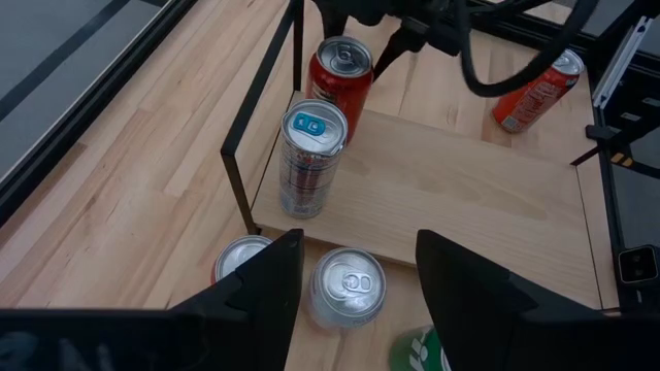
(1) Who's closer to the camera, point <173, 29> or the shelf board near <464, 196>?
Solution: shelf board near <464, 196>
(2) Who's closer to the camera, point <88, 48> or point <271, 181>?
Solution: point <271, 181>
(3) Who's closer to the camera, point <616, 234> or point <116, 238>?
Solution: point <116, 238>
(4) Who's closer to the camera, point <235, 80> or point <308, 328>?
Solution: point <308, 328>
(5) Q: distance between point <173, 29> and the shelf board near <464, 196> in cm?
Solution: 51.6
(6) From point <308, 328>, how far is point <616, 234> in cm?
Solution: 44.7
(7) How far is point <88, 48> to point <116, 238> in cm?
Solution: 170.7
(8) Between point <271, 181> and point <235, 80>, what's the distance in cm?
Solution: 21.2
